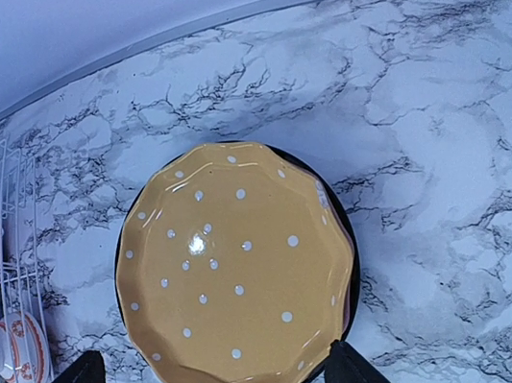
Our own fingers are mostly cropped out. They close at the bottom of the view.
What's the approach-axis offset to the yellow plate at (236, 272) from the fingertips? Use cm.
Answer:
Approx. 12.4 centimeters
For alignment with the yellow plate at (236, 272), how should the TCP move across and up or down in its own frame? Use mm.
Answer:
Right: 17 millimeters and down: 61 millimeters
